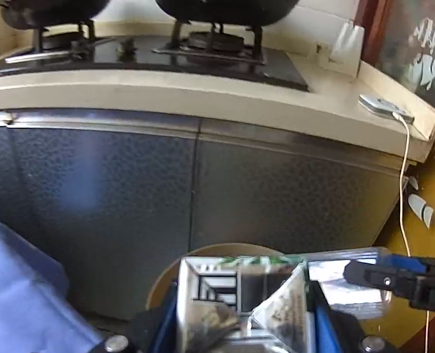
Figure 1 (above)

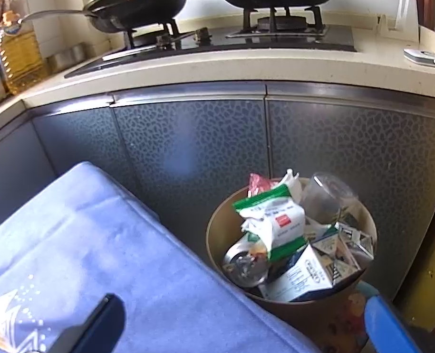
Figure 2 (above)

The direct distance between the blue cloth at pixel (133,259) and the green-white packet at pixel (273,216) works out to 0.15 metres.
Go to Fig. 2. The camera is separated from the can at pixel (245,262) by 0.29 metres.
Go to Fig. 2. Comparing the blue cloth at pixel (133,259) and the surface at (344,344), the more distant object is the surface at (344,344).
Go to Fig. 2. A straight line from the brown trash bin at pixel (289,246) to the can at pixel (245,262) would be 0.05 metres long.
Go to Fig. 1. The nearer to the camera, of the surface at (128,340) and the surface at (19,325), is the surface at (128,340).
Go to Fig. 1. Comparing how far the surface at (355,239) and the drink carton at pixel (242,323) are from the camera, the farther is the surface at (355,239).
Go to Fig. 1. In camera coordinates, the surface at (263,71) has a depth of 0.47 metres.
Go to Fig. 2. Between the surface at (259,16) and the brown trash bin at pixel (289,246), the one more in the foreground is the brown trash bin at pixel (289,246).
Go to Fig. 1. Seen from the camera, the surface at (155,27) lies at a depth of 0.83 metres.
